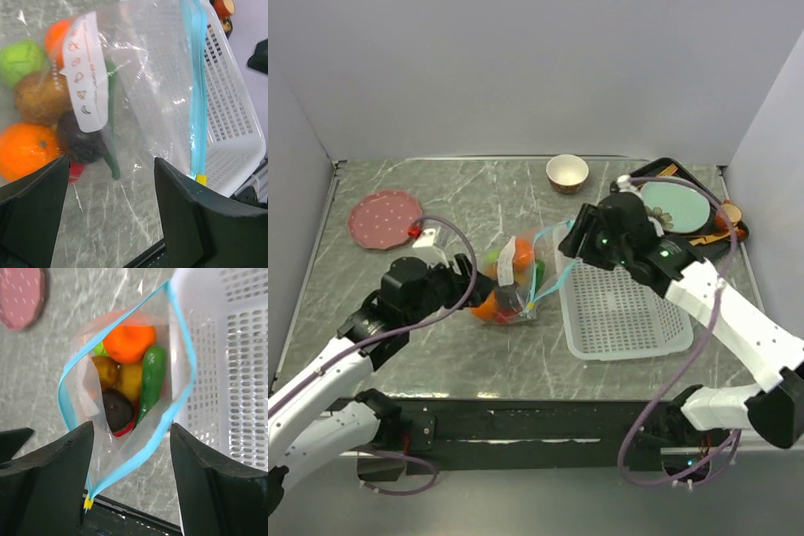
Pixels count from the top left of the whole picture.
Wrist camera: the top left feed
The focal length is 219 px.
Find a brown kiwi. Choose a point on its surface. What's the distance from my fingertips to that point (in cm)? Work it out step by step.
Where the fingertips would meet: pixel (111, 161), depth ≈ 14.9 cm
Brown kiwi: pixel (42, 95), depth ≈ 22.1 cm
Forward = object depth - fingertip depth = 22.1 - 14.9 = 7.2 cm
Right of the fingertips ≈ -7.3 cm
Down from the fingertips ≈ -5.8 cm
Distance = √(forward² + right² + down²) = √(7.2² + (-7.3)² + (-5.8)²) = 11.8 cm
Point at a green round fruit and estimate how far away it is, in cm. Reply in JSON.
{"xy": [19, 60], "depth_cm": 24.8}
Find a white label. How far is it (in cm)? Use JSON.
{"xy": [88, 72], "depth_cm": 20.9}
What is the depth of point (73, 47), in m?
0.212
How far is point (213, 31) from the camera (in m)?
0.455
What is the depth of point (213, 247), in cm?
6.0
